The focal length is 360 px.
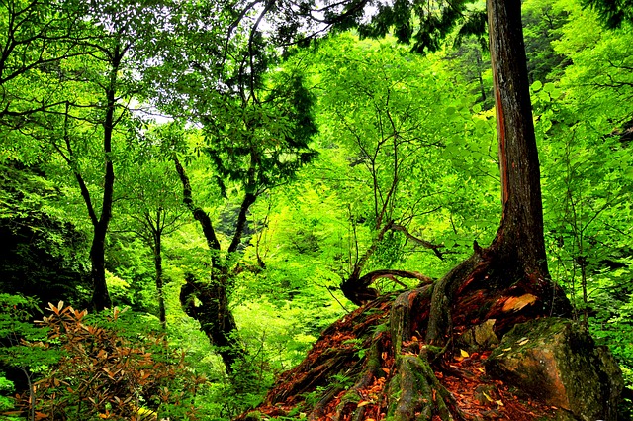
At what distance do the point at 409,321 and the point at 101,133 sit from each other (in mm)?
8999

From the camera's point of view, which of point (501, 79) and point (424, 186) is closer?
point (501, 79)

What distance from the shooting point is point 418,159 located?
25.6ft

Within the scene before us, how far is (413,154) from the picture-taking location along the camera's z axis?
789cm

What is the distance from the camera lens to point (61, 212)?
34.6ft

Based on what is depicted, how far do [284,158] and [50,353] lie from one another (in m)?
5.13

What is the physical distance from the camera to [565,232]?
167 inches

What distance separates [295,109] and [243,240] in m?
5.18

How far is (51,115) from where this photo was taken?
641 cm

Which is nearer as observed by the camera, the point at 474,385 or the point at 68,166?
the point at 474,385

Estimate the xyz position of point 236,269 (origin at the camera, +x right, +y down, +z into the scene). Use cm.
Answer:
(-209, 156, 949)

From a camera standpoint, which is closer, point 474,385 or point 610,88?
point 474,385

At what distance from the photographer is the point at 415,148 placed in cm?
775

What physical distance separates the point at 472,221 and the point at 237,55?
201 inches

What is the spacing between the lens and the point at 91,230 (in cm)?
1160

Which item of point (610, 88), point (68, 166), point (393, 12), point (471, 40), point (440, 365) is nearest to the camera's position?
point (440, 365)

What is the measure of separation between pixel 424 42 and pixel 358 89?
1863 mm

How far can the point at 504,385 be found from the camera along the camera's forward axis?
229 cm

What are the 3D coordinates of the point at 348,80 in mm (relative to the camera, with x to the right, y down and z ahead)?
(623, -2509, 7012)

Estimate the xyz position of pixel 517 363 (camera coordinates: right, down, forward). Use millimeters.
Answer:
(1254, 949, 2256)

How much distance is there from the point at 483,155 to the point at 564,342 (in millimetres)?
3179

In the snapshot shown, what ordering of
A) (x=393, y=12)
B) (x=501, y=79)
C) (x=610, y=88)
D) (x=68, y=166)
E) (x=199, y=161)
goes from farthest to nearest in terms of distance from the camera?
(x=199, y=161) > (x=68, y=166) > (x=610, y=88) > (x=393, y=12) > (x=501, y=79)

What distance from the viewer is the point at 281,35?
17.5ft
